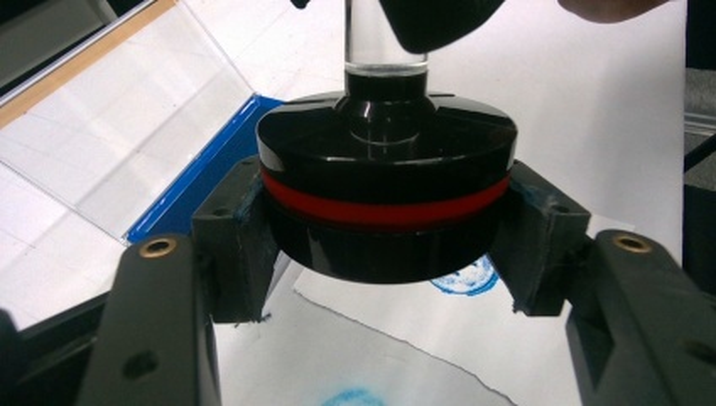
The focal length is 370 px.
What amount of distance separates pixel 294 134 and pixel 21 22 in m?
1.847

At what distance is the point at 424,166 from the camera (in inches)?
2.69

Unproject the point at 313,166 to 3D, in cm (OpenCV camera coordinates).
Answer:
(-0.8, -0.7, 7.1)

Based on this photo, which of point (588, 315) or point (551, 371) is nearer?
point (588, 315)

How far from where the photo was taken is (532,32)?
0.985 feet

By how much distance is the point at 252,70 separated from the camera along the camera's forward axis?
1.059ft

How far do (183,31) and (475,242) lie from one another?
0.794ft

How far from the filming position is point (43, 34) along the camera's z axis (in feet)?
4.556

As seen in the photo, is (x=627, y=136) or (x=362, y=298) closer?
(x=362, y=298)

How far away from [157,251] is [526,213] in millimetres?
77

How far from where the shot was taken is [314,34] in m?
0.345

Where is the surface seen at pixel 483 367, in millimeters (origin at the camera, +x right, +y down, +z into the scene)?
(55, 72, 158)

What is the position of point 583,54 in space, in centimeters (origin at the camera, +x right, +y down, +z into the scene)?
(17.2, -11.1, 27.4)

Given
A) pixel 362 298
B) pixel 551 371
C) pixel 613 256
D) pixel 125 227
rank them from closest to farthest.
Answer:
pixel 613 256
pixel 551 371
pixel 362 298
pixel 125 227

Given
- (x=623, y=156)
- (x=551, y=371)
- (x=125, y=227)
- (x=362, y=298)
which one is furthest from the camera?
(x=125, y=227)

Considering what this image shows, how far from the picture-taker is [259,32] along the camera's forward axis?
14.23 inches

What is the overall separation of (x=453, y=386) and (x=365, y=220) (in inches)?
4.67

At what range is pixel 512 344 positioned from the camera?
0.530 feet

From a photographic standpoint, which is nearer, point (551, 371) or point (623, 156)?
point (551, 371)

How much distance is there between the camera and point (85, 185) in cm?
26.3

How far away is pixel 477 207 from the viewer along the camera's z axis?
7.6 centimetres

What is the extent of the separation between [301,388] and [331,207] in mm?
123

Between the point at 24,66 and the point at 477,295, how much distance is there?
1859mm
